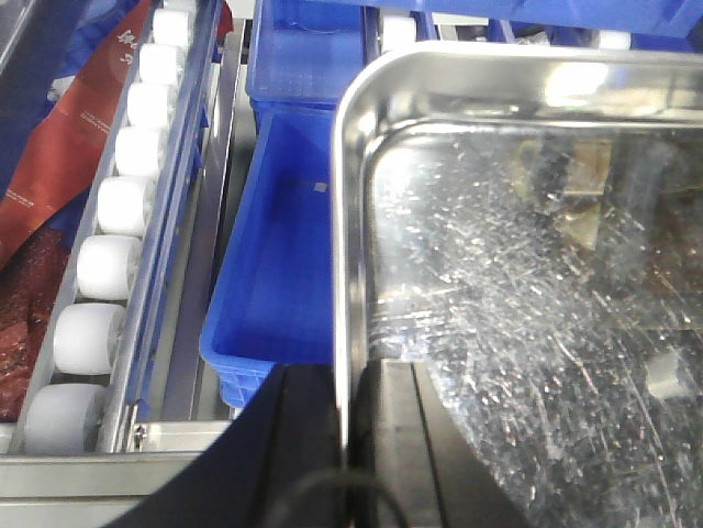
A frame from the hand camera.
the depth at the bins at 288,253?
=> Roughly 32.8 inches from the viewpoint.
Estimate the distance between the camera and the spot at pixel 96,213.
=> Estimated at 12.3 inches.
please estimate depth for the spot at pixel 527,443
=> Its depth is about 6.3 inches.
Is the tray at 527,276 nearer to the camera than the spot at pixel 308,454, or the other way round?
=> The spot at pixel 308,454 is closest.
